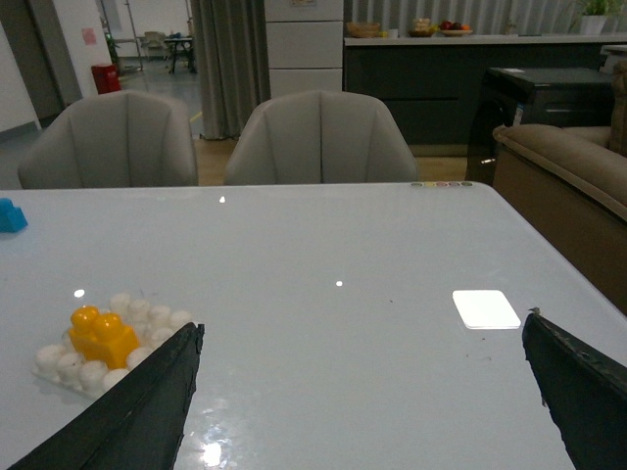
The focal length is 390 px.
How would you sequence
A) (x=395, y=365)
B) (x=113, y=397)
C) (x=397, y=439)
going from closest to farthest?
(x=113, y=397) < (x=397, y=439) < (x=395, y=365)

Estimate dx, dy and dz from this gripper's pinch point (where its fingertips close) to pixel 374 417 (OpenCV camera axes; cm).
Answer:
(5.1, 15.0, 27.7)

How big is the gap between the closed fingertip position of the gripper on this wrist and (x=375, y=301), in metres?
0.445

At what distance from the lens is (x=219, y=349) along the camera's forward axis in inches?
18.05

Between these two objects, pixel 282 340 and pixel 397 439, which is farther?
pixel 282 340

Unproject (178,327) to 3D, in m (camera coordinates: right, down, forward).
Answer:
(-0.158, 0.103, 0.456)

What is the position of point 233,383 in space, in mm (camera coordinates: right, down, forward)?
(-85, 153, 413)

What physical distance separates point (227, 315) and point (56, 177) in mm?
778

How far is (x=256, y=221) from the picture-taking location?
0.754 meters

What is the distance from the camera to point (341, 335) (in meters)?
0.477

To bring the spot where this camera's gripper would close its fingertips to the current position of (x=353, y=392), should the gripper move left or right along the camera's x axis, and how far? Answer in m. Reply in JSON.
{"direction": "right", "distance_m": 0.033}

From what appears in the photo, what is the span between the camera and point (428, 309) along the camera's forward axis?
51.6 cm

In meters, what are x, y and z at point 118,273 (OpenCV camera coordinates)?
(-0.303, 0.053, 0.601)

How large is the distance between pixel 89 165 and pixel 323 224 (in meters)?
0.698

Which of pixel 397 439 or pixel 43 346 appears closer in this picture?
pixel 397 439

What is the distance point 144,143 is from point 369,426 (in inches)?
36.10

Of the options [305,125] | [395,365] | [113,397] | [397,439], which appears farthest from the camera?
[305,125]

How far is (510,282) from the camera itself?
567 mm

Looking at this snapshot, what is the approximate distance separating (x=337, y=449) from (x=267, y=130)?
818 mm

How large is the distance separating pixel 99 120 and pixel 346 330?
0.902 m

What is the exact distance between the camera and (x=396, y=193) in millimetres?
865

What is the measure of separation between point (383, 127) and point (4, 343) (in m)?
0.884

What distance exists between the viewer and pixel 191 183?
95.9 centimetres

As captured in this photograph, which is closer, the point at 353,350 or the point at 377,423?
the point at 377,423

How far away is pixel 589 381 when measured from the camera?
77 mm

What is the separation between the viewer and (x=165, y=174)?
3.231 ft

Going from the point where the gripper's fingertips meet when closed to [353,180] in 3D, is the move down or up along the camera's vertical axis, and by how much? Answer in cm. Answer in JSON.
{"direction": "up", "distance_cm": 18.0}
